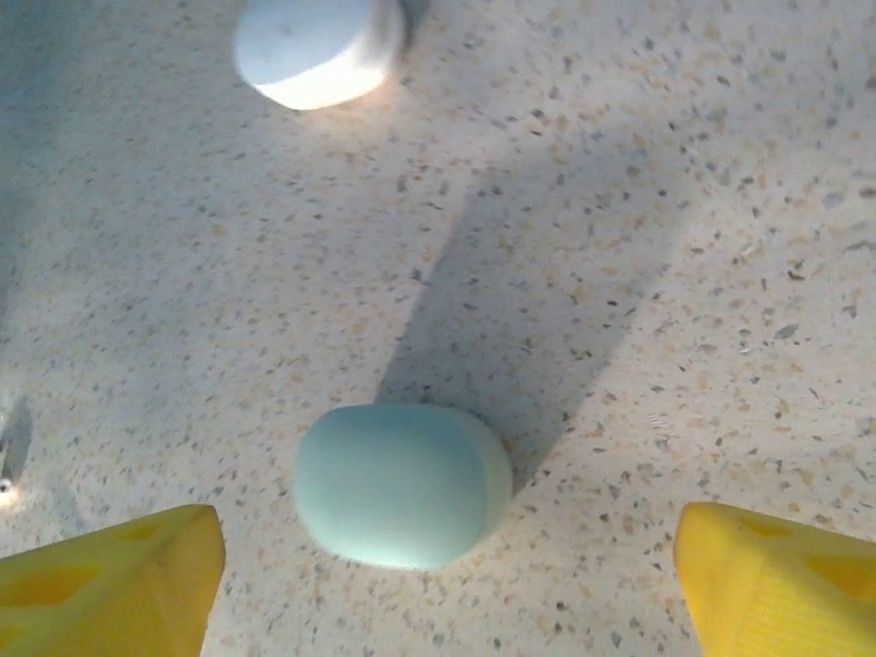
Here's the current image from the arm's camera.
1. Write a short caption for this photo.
Two smooth, rounded objects in slanting light
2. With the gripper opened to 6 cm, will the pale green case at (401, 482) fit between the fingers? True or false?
true
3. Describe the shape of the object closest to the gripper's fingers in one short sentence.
It is a rounded, pill-like block with soft corners.
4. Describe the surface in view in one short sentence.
It is a pale, speckled surface with small brown and grey flecks, like terrazzo.
